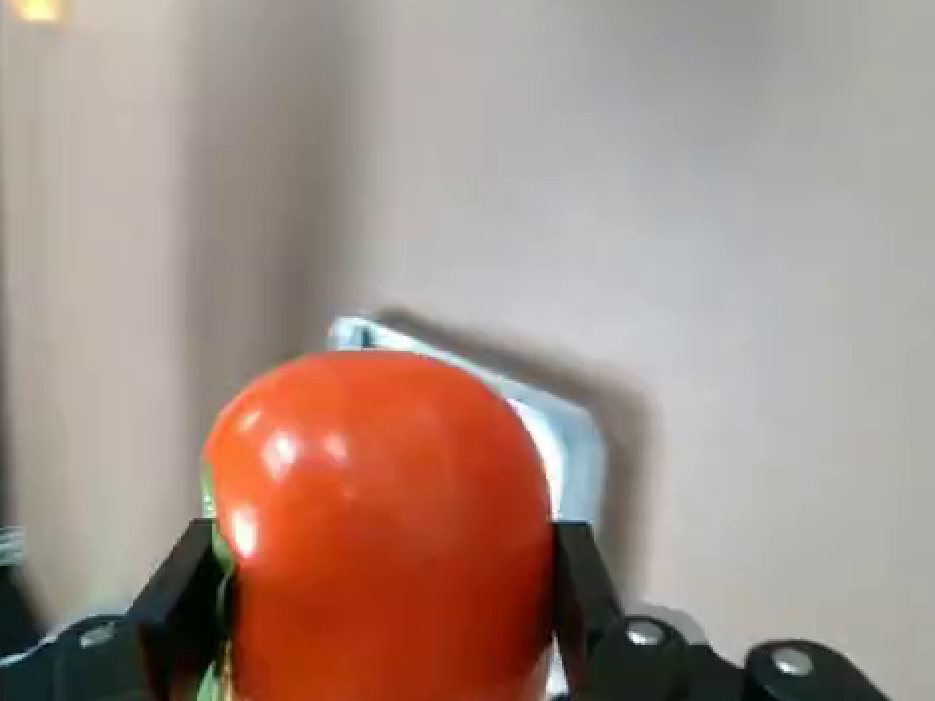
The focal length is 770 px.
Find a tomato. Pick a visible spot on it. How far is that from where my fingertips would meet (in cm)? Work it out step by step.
Where the fingertips would meet: at (395, 544), depth ≈ 15.6 cm
Tomato: at (384, 495), depth ≈ 12.4 cm
Forward = object depth - fingertip depth = 12.4 - 15.6 = -3.2 cm
Right of the fingertips ≈ 0.0 cm
Down from the fingertips ≈ -1.9 cm
Straight-line distance = √(forward² + right² + down²) = √((-3.2)² + 0.0² + (-1.9)²) = 3.7 cm
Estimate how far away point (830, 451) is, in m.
0.274
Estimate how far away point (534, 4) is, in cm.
36.4
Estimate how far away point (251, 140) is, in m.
0.601
